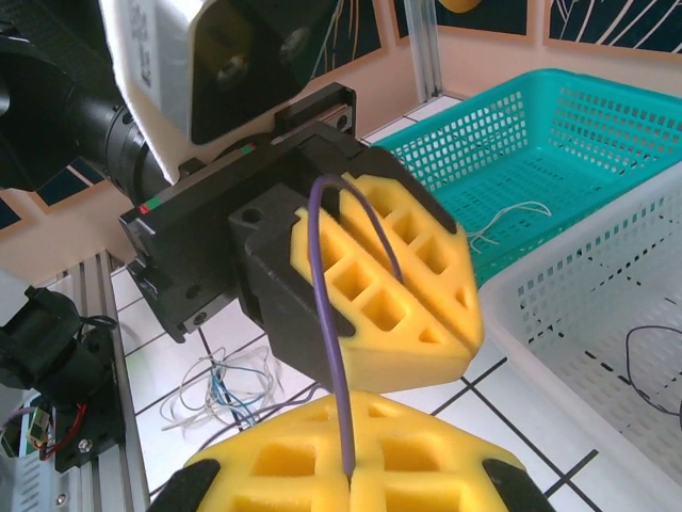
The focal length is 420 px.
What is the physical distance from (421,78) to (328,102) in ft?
2.662

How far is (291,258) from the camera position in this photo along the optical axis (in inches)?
4.53

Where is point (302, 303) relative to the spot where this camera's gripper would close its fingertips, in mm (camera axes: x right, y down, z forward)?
(-12, -23, 16)

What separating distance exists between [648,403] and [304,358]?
331 mm

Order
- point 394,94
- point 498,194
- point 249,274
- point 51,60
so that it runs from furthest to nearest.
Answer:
point 394,94, point 498,194, point 51,60, point 249,274

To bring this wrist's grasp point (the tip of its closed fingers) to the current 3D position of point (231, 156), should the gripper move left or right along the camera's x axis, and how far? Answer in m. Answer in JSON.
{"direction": "left", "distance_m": 0.037}

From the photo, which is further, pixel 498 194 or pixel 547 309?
pixel 498 194

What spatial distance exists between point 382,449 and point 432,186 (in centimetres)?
55.1

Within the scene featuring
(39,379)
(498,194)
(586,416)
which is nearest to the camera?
(586,416)

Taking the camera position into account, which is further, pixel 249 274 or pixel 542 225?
pixel 542 225

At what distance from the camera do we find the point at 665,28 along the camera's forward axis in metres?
0.492

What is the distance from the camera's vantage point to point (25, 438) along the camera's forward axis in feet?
1.571

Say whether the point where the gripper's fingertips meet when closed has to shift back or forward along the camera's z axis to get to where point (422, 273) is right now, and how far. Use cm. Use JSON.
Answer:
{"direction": "forward", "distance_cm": 3.2}

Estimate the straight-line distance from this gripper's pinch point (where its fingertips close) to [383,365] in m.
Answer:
0.025

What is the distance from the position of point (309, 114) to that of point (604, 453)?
236 millimetres

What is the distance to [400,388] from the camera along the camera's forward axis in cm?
12.6

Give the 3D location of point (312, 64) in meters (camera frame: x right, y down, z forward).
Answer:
(-0.008, -0.056, 0.121)

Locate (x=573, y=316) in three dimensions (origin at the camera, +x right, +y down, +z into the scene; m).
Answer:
(0.214, 0.051, 0.383)

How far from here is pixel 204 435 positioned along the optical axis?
16.52 inches

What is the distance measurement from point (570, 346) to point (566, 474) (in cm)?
11.3

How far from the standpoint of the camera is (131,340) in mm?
554

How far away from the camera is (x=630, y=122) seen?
483mm

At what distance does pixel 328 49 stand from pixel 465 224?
1.482ft

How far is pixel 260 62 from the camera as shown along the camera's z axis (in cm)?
10.2

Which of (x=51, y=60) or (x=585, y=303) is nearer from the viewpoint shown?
(x=51, y=60)

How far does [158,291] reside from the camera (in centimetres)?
12.7

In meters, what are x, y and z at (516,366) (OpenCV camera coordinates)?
(0.117, 0.071, 0.280)
